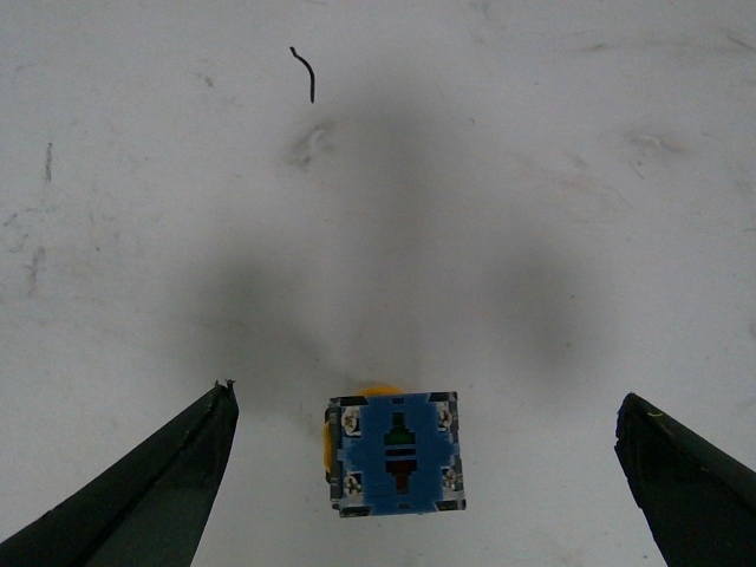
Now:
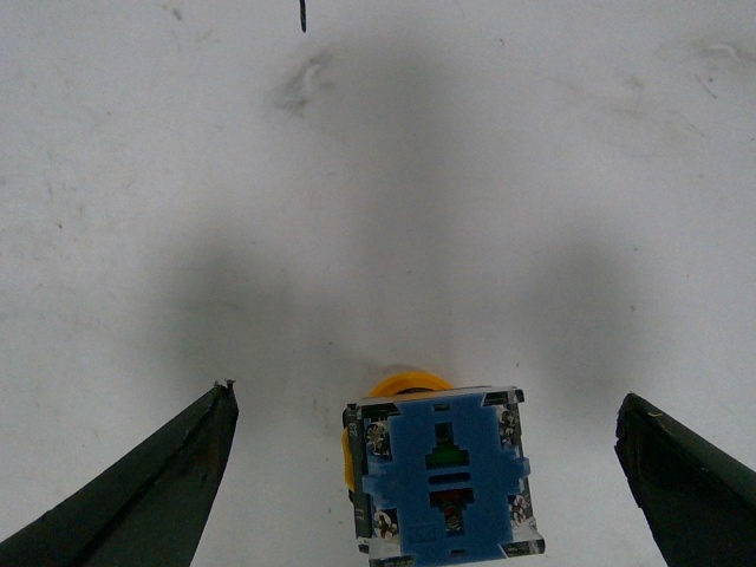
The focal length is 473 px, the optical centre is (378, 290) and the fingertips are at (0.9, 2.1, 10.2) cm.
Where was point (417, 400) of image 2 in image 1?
[382, 397]
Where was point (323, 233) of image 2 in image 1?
[317, 268]
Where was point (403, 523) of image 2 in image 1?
[365, 483]
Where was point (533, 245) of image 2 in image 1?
[491, 286]
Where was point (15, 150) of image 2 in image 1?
[65, 184]
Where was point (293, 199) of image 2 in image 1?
[294, 238]
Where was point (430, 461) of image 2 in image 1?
[387, 439]
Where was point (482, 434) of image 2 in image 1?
[426, 421]
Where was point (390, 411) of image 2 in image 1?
[360, 402]
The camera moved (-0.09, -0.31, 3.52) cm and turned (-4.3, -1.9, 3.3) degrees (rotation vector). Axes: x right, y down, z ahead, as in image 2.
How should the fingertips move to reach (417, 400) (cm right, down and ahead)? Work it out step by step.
Same point in image 1: (382, 397)
Lens distortion: small
Corrected for the turn = (382, 397) rotated by (4.3, 1.9, -3.3) degrees = (403, 359)
Disparity in y = 359 - 400 = -41 px
Pixels from centre = 359 - 290 = 69 px
Depth = (focal length * move down - pixels from centre * move ahead) / disparity = (473 * (-0.31) - 69 * 3.52) / (-41) = (-146.63 - 242.88) / (-41) = -389.51 / (-41) = 9.5 cm
Right of the camera = (x - centre x) * depth / focal length = (417 - 378) * 9.5 / 473 = 0.8 cm
Down from the camera = (y - centre y) * depth / focal length = (400 - 290) * 9.5 / 473 = 2.2 cm
From the fingertips = (right, down, depth) - fingertips = (0.8, 2.2, 9.5) - (0.9, 2.1, 10.2) = (-0.1, 0.1, -0.7) cm
Would the fingertips close on that exact spot? yes
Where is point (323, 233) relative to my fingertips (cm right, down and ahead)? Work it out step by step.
Same point in image 1: (317, 268)
Lens distortion: small
Corrected for the turn = (317, 268) rotated by (4.3, 1.9, -3.3) degrees = (330, 236)
Disparity in x = 330 - 323 = 7 px, too small to triangulate
Depth by eye: about 17.1 cm
Right of the camera = (x - centre x) * depth / focal length = (323 - 378) * 17.1 / 473 = -2.0 cm
Down from the camera = (y - centre y) * depth / focal length = (233 - 290) * 17.1 / 473 = -2.1 cm
From the fingertips = (right, down, depth) - fingertips = (-2.0, -2.1, 17.1) - (0.9, 2.1, 10.2) = (-2.9, -4.2, 6.9) cm
Would the fingertips close on that exact spot? no
